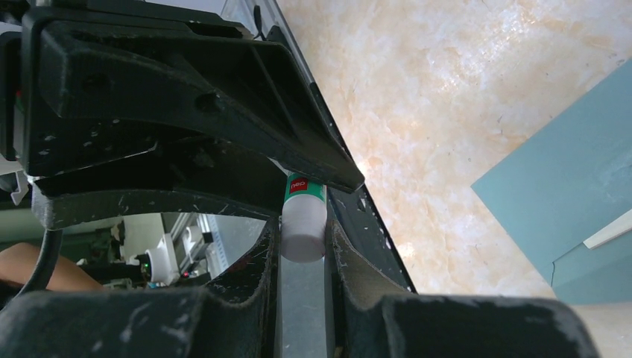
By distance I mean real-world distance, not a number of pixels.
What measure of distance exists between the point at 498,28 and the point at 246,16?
508 mm

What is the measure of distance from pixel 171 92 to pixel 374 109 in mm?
342

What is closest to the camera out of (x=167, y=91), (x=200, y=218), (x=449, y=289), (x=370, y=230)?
(x=167, y=91)

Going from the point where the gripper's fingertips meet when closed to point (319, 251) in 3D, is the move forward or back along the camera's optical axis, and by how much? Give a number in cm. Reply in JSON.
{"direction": "back", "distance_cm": 4.7}

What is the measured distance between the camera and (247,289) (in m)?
0.072

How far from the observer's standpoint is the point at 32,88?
89mm

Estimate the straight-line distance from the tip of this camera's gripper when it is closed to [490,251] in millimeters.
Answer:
242

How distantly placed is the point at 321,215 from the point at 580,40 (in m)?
0.268

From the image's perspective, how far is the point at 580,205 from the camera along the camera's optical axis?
25.6cm

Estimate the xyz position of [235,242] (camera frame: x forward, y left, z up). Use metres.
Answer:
(0.728, 0.182, -0.137)

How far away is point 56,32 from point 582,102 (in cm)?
32.5

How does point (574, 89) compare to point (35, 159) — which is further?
point (574, 89)

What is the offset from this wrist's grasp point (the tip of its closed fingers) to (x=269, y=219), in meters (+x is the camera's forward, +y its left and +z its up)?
(0.003, 0.018, 0.002)

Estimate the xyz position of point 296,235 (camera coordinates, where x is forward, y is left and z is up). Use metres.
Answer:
(0.121, 0.007, -0.020)

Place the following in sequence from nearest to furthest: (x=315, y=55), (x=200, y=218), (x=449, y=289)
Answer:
(x=449, y=289) → (x=315, y=55) → (x=200, y=218)

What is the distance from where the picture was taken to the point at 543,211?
0.902 feet

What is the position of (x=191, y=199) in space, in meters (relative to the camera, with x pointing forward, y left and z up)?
(0.142, 0.055, -0.008)

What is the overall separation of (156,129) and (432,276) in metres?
0.325

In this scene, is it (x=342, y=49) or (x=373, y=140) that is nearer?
(x=373, y=140)

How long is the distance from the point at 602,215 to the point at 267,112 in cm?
27.0

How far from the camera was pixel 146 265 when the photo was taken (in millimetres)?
1003

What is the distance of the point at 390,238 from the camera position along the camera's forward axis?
0.404 m

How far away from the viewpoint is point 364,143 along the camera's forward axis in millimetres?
429

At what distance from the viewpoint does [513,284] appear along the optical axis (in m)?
0.297

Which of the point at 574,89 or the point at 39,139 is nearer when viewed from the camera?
the point at 39,139

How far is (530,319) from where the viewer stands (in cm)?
3.2

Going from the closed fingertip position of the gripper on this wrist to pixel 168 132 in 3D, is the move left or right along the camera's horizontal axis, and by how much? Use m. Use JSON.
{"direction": "left", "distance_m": 0.063}
